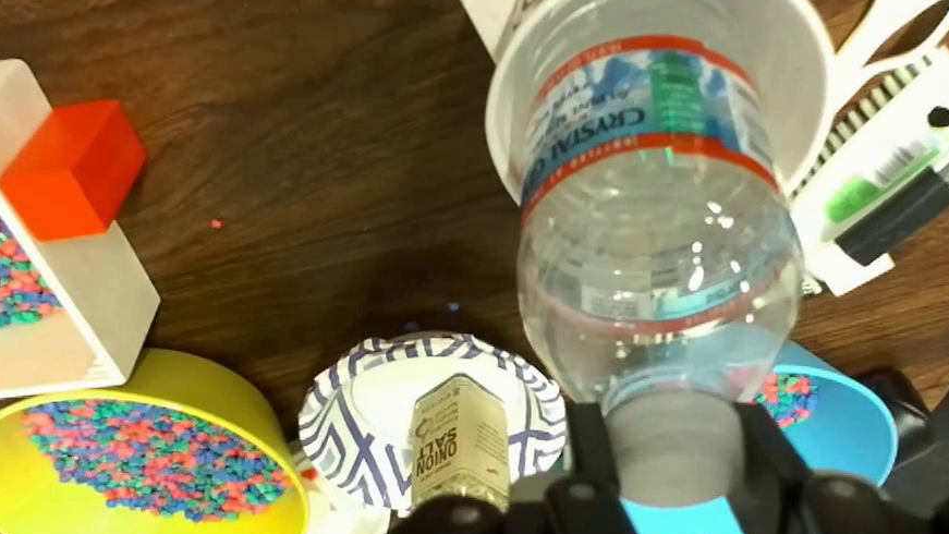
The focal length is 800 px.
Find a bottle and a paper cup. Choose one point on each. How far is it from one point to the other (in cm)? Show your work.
Bottle: at (658, 263), depth ≈ 16.0 cm
Paper cup: at (779, 45), depth ≈ 19.5 cm
Difference across the image ≈ 6.7 cm
Depth difference = 19.5 - 16.0 = 3.5 cm
Straight-line distance = √(difference across the image² + depth difference²) = √(6.7² + 3.5²) = 7.6 cm
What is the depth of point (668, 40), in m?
0.19
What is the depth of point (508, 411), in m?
0.47
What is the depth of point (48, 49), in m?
0.33
